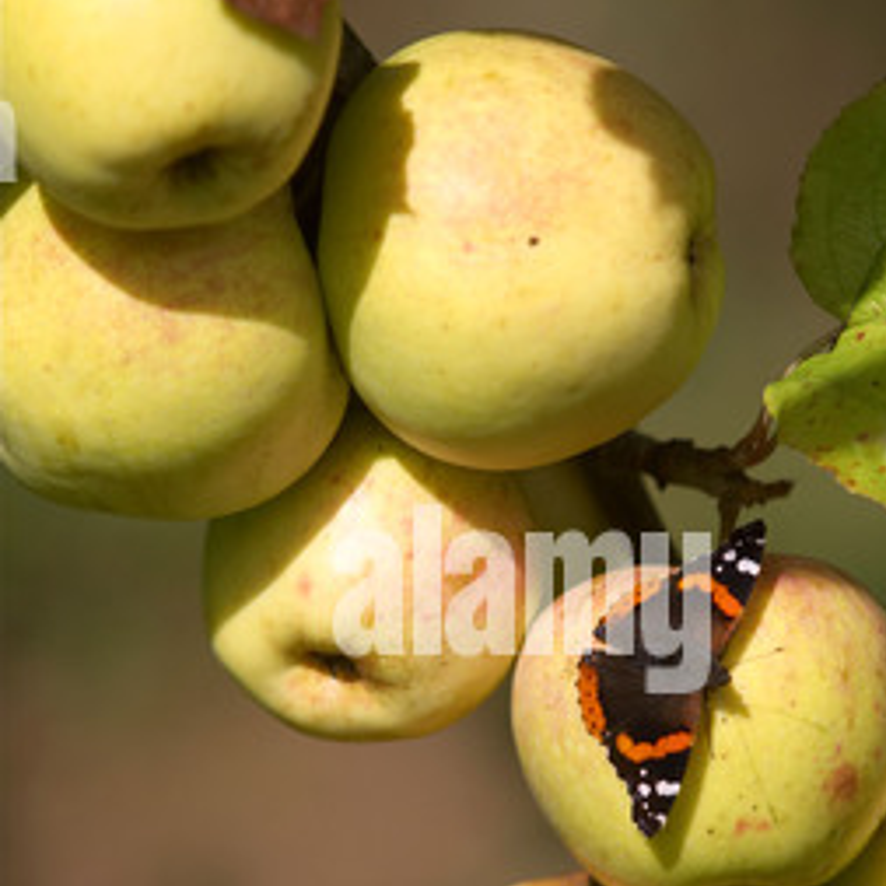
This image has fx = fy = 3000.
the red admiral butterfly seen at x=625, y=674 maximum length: 5.5 centimeters.
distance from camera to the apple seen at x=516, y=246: 50.2 centimeters.
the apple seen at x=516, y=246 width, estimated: 7.4 centimeters.
